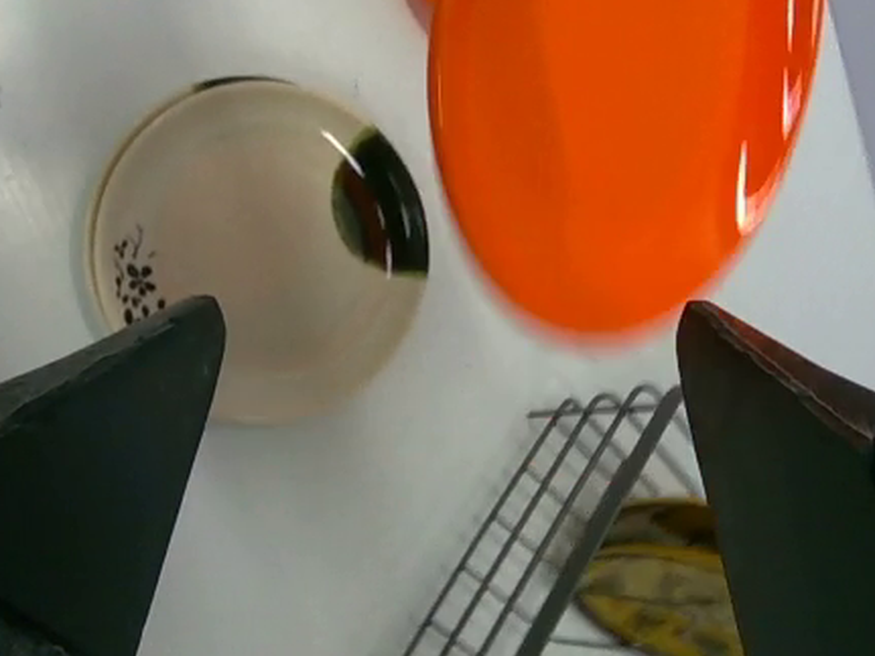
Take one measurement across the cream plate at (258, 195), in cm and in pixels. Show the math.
Physical size ≈ 15.5 cm
Edges: (134, 135), (391, 352)
Size in the image = √((391 − 134)² + (352 − 135)²) = 336 px
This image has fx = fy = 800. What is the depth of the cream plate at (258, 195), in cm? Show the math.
Distance from the camera = focal length × physical size / size in the image = 800 × 15.5 / 336 = 36.9 cm
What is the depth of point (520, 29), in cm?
18.4
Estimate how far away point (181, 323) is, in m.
0.129
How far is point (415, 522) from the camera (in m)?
0.410
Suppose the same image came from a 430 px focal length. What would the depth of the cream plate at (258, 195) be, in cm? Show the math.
Distance from the camera = focal length × physical size / size in the image = 430 × 15.5 / 336 = 19.8 cm
